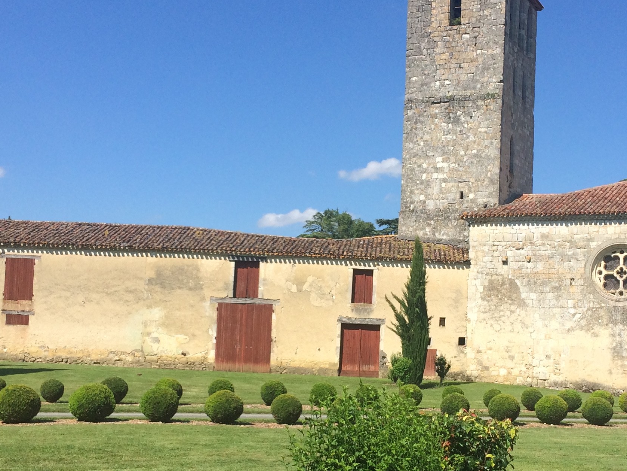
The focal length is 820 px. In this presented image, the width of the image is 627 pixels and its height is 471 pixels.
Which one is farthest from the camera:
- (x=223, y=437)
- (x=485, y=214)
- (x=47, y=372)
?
(x=485, y=214)

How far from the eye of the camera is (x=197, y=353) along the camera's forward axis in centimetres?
3047

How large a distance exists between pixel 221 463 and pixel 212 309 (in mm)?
18942

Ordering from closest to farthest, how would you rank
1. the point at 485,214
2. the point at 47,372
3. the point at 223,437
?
1. the point at 223,437
2. the point at 47,372
3. the point at 485,214

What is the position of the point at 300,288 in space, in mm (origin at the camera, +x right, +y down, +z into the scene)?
(-474, 1987, 30538)

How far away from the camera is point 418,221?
111ft

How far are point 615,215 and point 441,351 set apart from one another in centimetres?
779

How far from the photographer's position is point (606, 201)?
28.7m

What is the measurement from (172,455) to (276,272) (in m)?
18.4

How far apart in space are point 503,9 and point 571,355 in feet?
45.4

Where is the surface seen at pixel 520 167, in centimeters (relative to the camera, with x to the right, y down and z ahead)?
(888, -288, 3495)

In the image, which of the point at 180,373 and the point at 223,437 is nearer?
the point at 223,437

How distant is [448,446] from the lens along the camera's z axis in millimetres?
6556

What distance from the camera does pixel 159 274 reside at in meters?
30.8

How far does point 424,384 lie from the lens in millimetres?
28319

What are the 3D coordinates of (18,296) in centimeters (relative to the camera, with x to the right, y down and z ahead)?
(-1068, 225, 3058)

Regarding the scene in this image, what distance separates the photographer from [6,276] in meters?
30.7

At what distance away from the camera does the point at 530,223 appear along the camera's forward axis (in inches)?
1154

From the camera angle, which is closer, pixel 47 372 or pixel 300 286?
pixel 47 372

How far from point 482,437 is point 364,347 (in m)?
23.4

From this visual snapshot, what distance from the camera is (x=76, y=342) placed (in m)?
30.6

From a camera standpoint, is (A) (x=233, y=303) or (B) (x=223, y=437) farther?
(A) (x=233, y=303)

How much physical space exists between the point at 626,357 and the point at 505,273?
5059 mm
